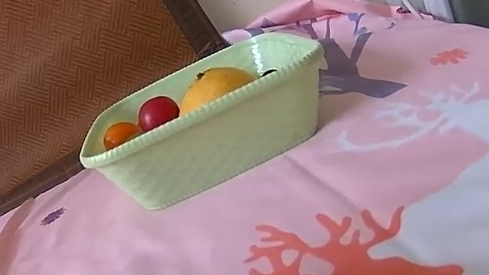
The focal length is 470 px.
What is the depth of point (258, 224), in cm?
23.7
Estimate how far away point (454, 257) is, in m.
0.153
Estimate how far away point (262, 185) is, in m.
0.271
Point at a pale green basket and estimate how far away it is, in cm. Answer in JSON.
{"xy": [265, 118], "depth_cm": 27.7}
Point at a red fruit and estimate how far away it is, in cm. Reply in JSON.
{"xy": [158, 109], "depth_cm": 32.1}
